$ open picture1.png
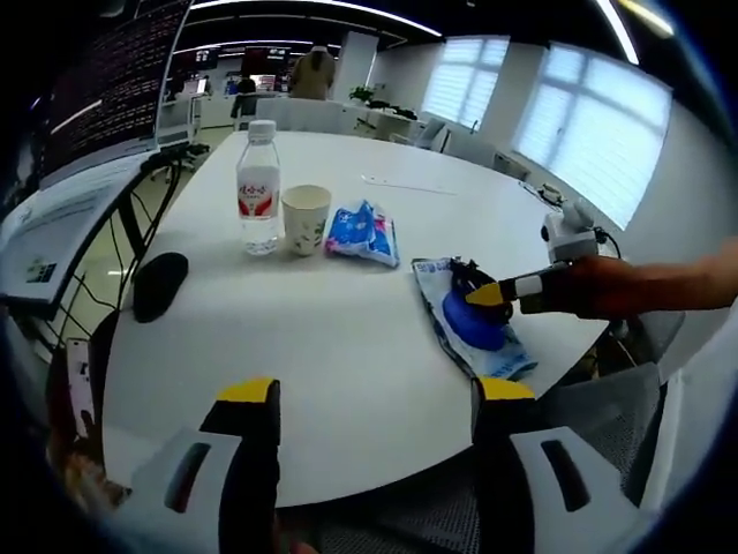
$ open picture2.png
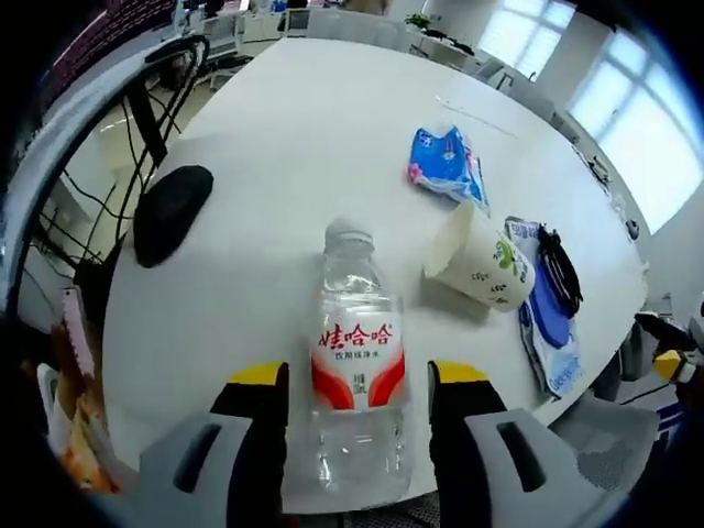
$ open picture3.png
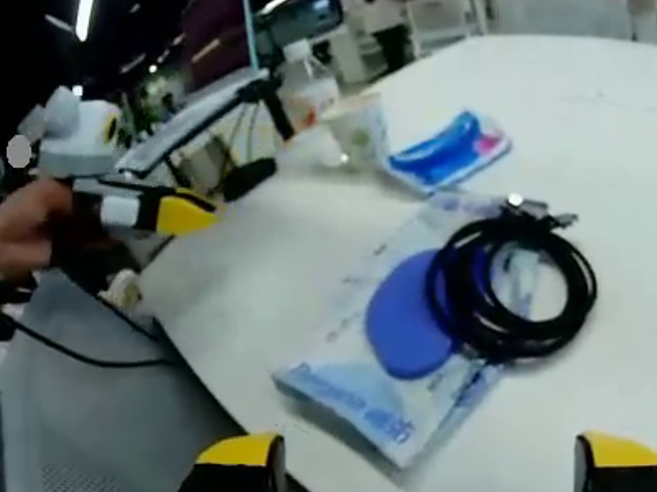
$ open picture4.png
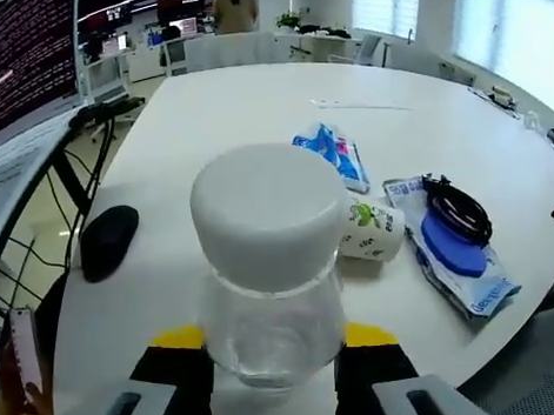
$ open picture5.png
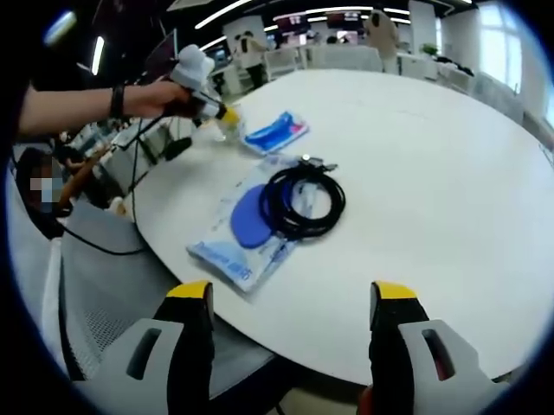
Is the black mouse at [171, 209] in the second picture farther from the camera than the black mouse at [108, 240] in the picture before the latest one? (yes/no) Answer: No
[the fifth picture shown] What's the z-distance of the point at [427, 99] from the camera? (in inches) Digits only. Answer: 17.0
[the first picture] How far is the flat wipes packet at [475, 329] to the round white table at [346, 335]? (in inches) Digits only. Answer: 6.3
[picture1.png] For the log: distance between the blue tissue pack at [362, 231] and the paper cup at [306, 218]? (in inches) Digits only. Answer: 4.6
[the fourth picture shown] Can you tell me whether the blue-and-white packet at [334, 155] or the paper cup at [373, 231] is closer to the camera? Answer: paper cup
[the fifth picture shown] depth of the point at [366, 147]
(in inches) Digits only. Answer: 11.9
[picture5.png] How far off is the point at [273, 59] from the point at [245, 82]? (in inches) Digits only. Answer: 47.2
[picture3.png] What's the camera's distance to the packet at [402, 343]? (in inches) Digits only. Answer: 8.0
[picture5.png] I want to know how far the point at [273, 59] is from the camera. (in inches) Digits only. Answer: 90.3
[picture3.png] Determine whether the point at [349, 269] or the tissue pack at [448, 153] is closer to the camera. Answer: point at [349, 269]
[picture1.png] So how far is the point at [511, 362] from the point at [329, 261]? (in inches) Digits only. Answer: 10.8
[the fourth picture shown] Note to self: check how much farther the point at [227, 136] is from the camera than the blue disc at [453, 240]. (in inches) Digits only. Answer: 7.6
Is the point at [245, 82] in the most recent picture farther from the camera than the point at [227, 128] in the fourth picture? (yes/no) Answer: Yes
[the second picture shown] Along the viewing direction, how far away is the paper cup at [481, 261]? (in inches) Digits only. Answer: 5.5
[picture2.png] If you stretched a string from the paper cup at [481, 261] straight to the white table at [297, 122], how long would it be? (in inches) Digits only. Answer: 10.5
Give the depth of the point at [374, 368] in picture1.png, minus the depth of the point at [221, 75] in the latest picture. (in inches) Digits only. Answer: -123.3
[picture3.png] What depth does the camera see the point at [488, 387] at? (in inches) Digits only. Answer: 6.5
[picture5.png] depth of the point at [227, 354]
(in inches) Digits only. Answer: 5.4
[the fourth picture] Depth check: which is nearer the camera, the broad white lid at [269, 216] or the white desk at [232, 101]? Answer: broad white lid
